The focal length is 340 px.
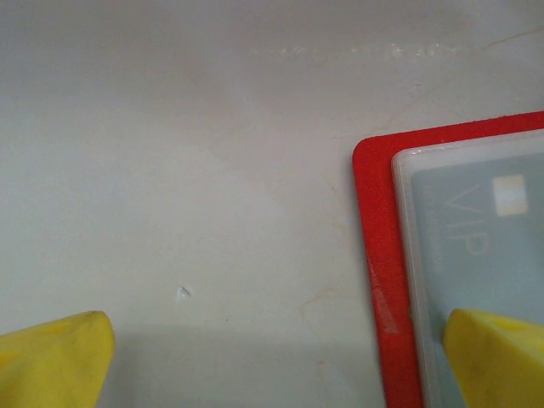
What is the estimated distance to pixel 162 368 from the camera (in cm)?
11.4

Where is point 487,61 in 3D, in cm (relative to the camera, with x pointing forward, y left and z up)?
(10.5, -6.8, 4.5)

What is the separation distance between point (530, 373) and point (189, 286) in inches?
3.67

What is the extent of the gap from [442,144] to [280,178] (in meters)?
0.05

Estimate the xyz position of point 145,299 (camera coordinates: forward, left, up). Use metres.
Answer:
(0.116, 0.044, -0.033)

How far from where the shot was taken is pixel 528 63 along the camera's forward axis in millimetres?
104

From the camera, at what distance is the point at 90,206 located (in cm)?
12.0

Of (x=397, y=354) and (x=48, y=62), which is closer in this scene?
(x=397, y=354)

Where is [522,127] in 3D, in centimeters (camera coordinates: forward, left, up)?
(10.3, -7.7, 2.4)

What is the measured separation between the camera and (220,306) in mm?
113

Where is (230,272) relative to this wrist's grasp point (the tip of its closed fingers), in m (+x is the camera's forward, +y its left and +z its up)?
(0.019, 0.016, 0.012)

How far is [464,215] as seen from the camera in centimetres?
10.4

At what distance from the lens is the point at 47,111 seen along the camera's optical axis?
0.12 m

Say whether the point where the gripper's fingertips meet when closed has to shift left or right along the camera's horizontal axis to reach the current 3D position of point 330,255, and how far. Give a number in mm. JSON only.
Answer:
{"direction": "right", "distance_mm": 17}

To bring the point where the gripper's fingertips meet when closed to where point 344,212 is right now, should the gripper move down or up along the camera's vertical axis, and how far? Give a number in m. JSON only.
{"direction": "up", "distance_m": 0.032}

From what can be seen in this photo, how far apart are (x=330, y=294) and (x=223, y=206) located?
46mm

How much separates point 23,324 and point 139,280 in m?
0.05

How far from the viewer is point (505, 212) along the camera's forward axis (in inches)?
4.04

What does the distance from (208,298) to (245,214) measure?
31 mm

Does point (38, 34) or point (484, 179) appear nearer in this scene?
point (484, 179)

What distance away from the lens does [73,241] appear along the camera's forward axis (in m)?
0.12

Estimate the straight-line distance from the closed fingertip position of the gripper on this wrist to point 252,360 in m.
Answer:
0.03

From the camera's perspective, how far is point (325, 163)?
0.361 ft

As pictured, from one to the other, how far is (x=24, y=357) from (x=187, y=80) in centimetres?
9.2

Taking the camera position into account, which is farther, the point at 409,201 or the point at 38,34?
the point at 38,34
